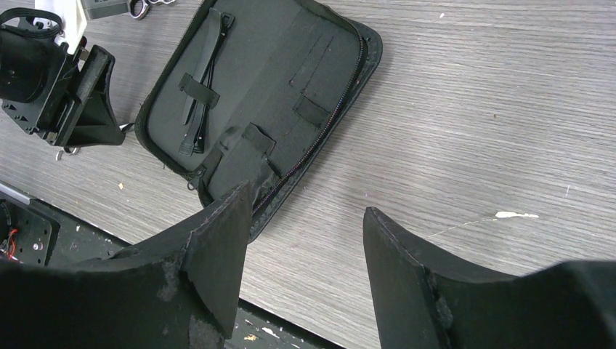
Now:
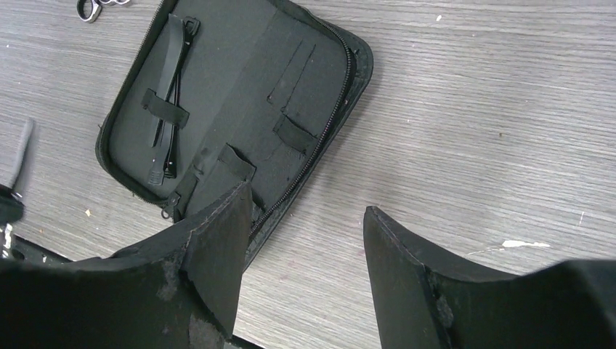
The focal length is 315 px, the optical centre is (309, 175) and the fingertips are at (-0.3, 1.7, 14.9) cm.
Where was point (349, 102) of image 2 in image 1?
[360, 82]
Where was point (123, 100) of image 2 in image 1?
[163, 82]
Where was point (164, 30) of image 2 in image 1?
[204, 23]
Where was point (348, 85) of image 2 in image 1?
[360, 67]
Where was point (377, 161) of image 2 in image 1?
[384, 139]
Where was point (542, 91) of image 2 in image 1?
[532, 78]
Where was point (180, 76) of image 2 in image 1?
[214, 63]
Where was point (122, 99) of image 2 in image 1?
[162, 82]
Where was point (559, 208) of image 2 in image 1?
[547, 182]
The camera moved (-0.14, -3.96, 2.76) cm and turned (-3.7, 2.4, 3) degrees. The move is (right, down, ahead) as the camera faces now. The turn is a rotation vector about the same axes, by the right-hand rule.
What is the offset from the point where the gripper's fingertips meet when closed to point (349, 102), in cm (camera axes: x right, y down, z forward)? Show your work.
In image 1: (360, 82)
Lens distortion: small
Corrected for the turn = (360, 82) rotated by (3.7, -2.4, -3) degrees = (342, 58)
Disparity in y = 58 - 102 = -44 px
Pixels from centre = 58 - 175 = -117 px
Depth = (focal length * move down - pixels from centre * move ahead) / disparity = (315 * (-3.96) - (-117) * 2.76) / (-44) = (-1247.4 - (-322.92)) / (-44) = -924.48 / (-44) = 21.0 cm
Right of the camera = (x - centre x) * depth / focal length = (349 - 309) * 21.0 / 315 = 2.7 cm
Down from the camera = (y - centre y) * depth / focal length = (102 - 175) * 21.0 / 315 = -4.9 cm
Offset = (right, down, depth) - fingertips = (2.7, -4.9, 21.0) - (-0.3, 1.7, 14.9) = (3.0, -6.6, 6.1) cm
Between the fingers? no
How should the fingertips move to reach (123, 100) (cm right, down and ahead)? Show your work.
In image 1: (163, 82)
Lens distortion: small
Corrected for the turn = (163, 82) rotated by (3.7, -2.4, -3) degrees = (138, 66)
Disparity in y = 66 - 100 = -34 px
Pixels from centre = 66 - 175 = -109 px
Depth = (focal length * move down - pixels from centre * move ahead) / disparity = (315 * (-3.96) - (-109) * 2.76) / (-34) = (-1247.4 - (-300.84)) / (-34) = -946.56 / (-34) = 27.8 cm
Right of the camera ≈ -16.6 cm
Down from the camera ≈ -6.7 cm
Offset = (right, down, depth) - fingertips = (-16.6, -6.7, 27.8) - (-0.3, 1.7, 14.9) = (-16.3, -8.4, 12.9) cm
Between the fingers? no
